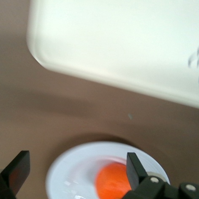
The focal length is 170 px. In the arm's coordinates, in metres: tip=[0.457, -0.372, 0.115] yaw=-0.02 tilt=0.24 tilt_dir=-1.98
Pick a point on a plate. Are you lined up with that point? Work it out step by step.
Plate: pixel (66, 178)
Spot straight below the gripper: (89, 113)
Gap right in the picture ≈ -0.044 m
Gap up in the picture ≈ -0.127 m
Picture right, in the arm's axes = (cos(yaw), sin(yaw)) = (cos(-0.02), sin(-0.02)) = (1.000, -0.020)
Picture up, in the arm's axes = (-sin(yaw), cos(yaw)) = (0.020, 1.000)
Move = gap right * picture right + gap up * picture up = -0.044 * (1.000, -0.020) + (-0.127) * (0.020, 1.000) = (-0.047, -0.126) m
Target = tip + move = (0.457, -0.372) + (-0.047, -0.126) = (0.410, -0.498) m
Distance to move = sqrt((-0.047)^2 + (-0.126)^2) = 0.134 m
Lined up (within 0.02 m)? 0.134 >= 0.02, so no
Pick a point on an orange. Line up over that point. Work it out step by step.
Orange: pixel (110, 182)
Spot straight below the gripper: (89, 113)
Gap right in the picture ≈ 0.036 m
Gap up in the picture ≈ -0.106 m
Picture right, in the arm's axes = (cos(yaw), sin(yaw)) = (cos(-0.02), sin(-0.02)) = (1.000, -0.020)
Picture up, in the arm's axes = (-sin(yaw), cos(yaw)) = (0.020, 1.000)
Move = gap right * picture right + gap up * picture up = 0.036 * (1.000, -0.020) + (-0.106) * (0.020, 1.000) = (0.034, -0.107) m
Target = tip + move = (0.457, -0.372) + (0.034, -0.107) = (0.491, -0.479) m
Distance to move = sqrt(0.034^2 + (-0.107)^2) = 0.112 m
Lined up already (within 0.02 m)? 0.112 >= 0.02, so no
